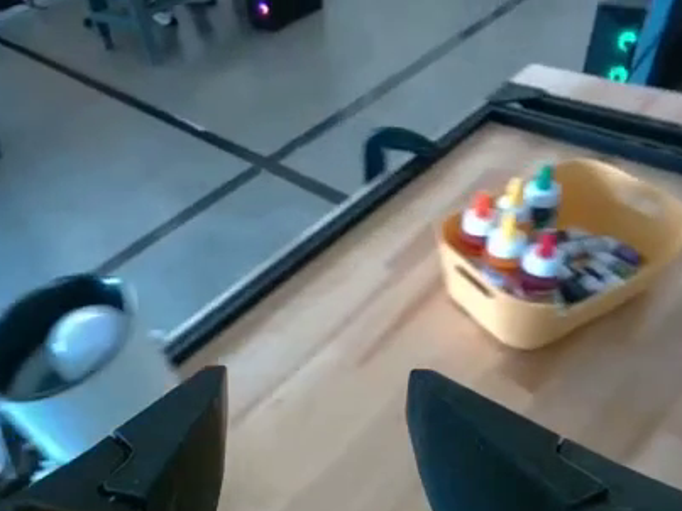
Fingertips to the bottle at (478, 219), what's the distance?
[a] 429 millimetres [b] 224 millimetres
a
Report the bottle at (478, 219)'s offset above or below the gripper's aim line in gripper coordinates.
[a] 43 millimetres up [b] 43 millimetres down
b
